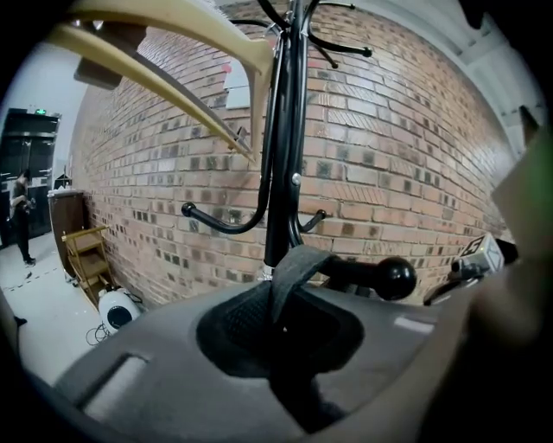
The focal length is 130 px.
the spot at pixel <351, 251> depth from viewpoint: 415 millimetres
the spot at pixel <181, 114> depth: 378 millimetres
the spot at pixel <220, 179> z-depth: 414 millimetres
the spot at pixel <257, 227> camera distance: 433 millimetres
